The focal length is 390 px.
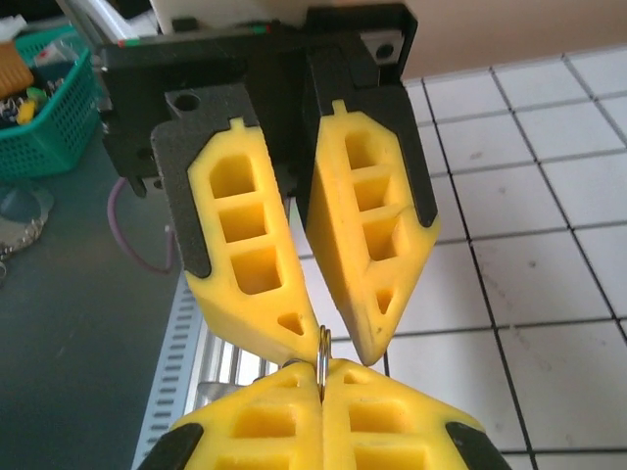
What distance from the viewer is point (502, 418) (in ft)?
0.997

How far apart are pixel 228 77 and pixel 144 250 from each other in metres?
0.432

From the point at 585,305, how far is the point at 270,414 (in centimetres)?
37.1

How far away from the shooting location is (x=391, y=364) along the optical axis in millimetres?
346

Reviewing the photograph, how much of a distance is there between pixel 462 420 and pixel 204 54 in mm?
103

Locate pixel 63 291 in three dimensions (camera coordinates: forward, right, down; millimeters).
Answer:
(475, -310, 65)

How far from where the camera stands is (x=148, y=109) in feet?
0.351

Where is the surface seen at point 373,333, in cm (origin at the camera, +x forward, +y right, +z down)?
(9.3, 1.5, 2.3)

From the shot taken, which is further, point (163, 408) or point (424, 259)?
point (163, 408)

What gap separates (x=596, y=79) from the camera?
51.5 centimetres

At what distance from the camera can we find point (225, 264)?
8.8 cm

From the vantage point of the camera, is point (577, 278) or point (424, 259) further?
point (577, 278)

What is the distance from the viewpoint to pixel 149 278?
1.511 feet

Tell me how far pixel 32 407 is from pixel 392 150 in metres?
0.462

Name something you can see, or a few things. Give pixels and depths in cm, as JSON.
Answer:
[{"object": "green basket", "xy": [44, 98], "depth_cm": 56.8}]

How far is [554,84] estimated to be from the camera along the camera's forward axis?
0.524 metres

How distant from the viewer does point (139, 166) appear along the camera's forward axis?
4.85 inches
